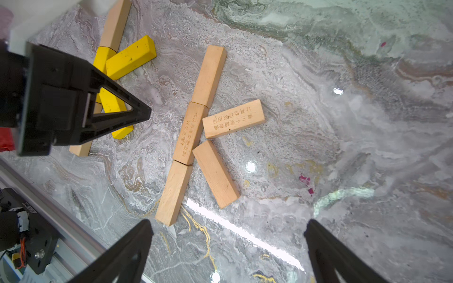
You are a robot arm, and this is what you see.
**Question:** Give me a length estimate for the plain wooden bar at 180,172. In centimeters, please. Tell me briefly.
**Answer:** Around 7.5 cm, longest side.

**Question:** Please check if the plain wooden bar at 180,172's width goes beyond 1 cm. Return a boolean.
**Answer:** true

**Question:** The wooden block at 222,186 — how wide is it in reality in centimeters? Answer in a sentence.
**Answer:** I'd put it at 2.8 cm.

